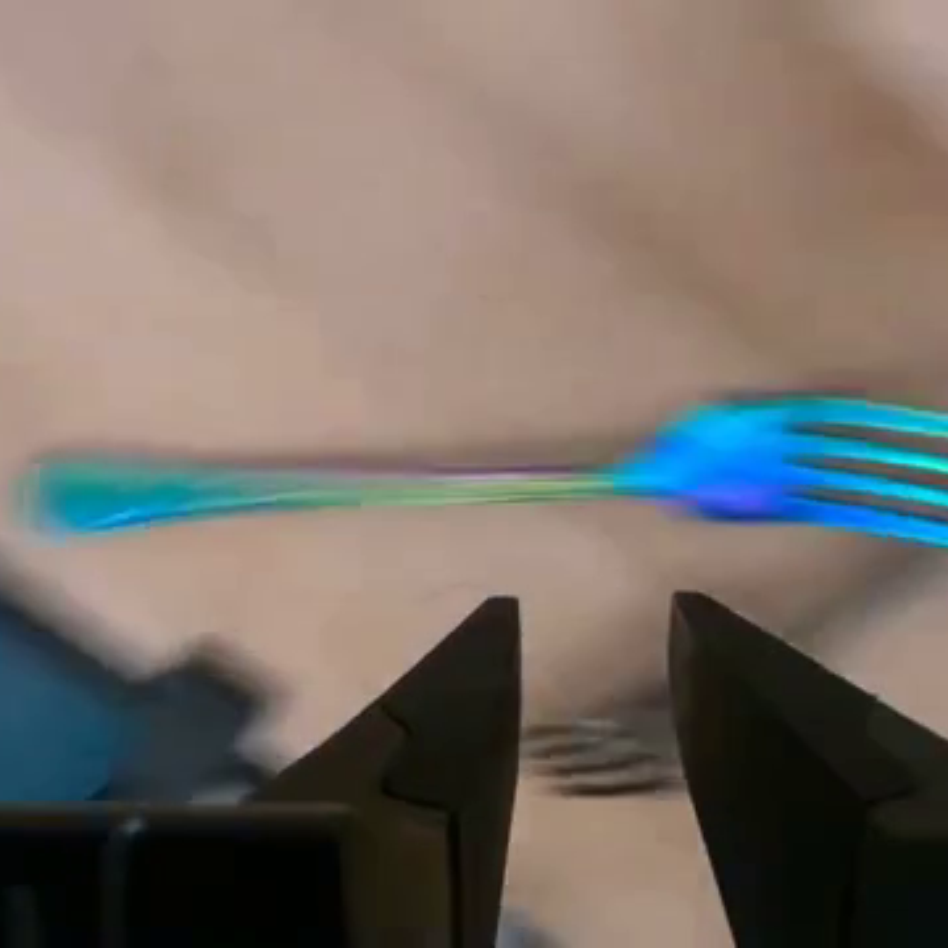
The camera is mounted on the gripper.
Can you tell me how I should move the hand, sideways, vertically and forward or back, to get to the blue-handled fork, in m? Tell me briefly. Looks like 0.031 meters right, 0.007 meters up and 0.042 meters forward.
